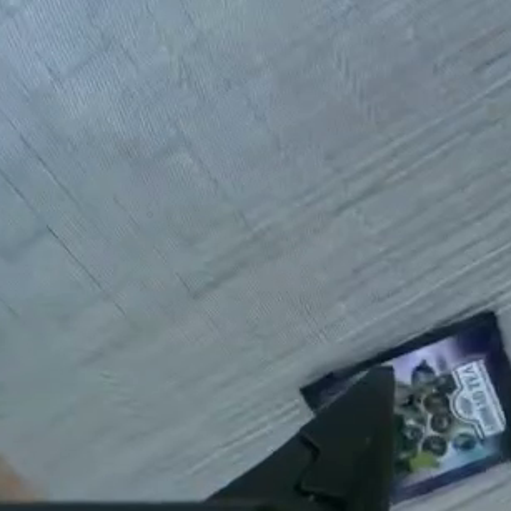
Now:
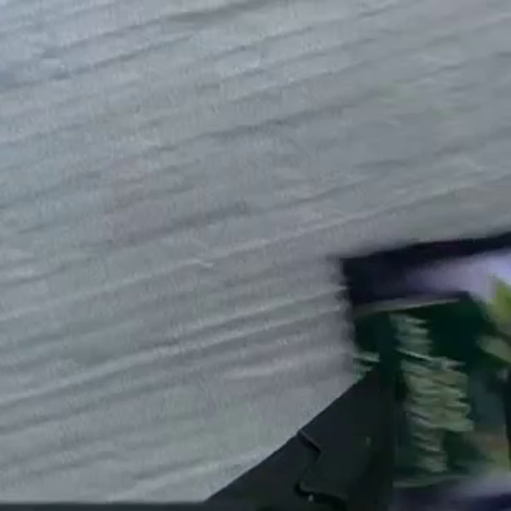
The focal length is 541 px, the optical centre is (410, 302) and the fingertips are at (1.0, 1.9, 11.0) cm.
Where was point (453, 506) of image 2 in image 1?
[403, 494]
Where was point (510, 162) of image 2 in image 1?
[373, 316]
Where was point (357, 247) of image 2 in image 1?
[305, 379]
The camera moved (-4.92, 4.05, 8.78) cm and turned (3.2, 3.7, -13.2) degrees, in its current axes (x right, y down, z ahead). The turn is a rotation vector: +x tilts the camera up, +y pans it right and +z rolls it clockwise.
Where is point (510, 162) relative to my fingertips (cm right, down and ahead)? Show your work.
In image 1: (373, 316)
Lens distortion: small
Without the rotation = (373, 316) rotated by (-3.2, -3.7, 13.2) degrees = (332, 333)
Parallax in x = 332 - 510 = -178 px
Pixels from centre = 332 - 410 = -78 px
Depth = (focal length * move right - pixels from centre * move ahead) / parallax = (541 * (-4.92) - (-78) * 8.78) / (-178) = (-2661.72 - (-684.84)) / (-178) = -1976.88 / (-178) = 11.1 cm
Right of the camera = (x - centre x) * depth / focal length = (510 - 410) * 11.1 / 541 = 2.1 cm
Down from the camera = (y - centre y) * depth / focal length = (162 - 302) * 11.1 / 541 = -2.9 cm
Offset = (right, down, depth) - fingertips = (2.1, -2.9, 11.1) - (1.0, 1.9, 11.0) = (1.1, -4.8, 0.1) cm
Would closing now pinch that exact spot? no
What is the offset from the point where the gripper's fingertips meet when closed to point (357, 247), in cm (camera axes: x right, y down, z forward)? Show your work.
In image 1: (305, 379)
Lens distortion: small
Without the rotation = (305, 379) rotated by (-3.2, -3.7, 13.2) degrees = (249, 380)
Parallax in y = 380 - 247 = 133 px
Pixels from centre = 380 - 302 = 78 px
Depth = (focal length * move down - pixels from centre * move ahead) / parallax = (541 * 4.05 - 78 * 8.78) / 133 = (2191.05 - 684.84) / 133 = 1506.21 / 133 = 11.3 cm
Right of the camera = (x - centre x) * depth / focal length = (357 - 410) * 11.3 / 541 = -1.1 cm
Down from the camera = (y - centre y) * depth / focal length = (247 - 302) * 11.3 / 541 = -1.1 cm
Offset = (right, down, depth) - fingertips = (-1.1, -1.1, 11.3) - (1.0, 1.9, 11.0) = (-2.1, -3.0, 0.3) cm
Would closing now pinch that exact spot? no
